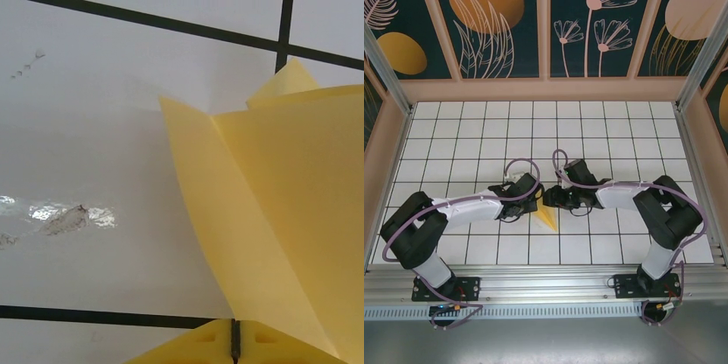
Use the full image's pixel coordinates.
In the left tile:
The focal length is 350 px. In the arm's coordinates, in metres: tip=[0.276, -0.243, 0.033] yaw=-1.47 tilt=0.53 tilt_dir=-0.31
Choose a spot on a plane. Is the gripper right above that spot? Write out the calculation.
Plane: pixel (329, 219)
Going straight down, the gripper lands at: (218, 313)
Offset right in the image ≈ 0.042 m
Offset up in the image ≈ 0.033 m
Image right, in the arm's axes = (cos(yaw), sin(yaw)) = (cos(-1.47), sin(-1.47)) = (0.101, -0.995)
Image up, in the arm's axes = (-sin(yaw), cos(yaw)) = (0.995, 0.101)
Move = offset right * image right + offset up * image up = 0.042 * (0.101, -0.995) + 0.033 * (0.995, 0.101) = (0.037, -0.038) m
Goal = tip + move = (0.276, -0.243) + (0.037, -0.038) = (0.313, -0.281) m
Length of the move = sqrt(0.037^2 + (-0.038)^2) = 0.053 m
Lined up (within 0.02 m)? 0.053 >= 0.02, so no
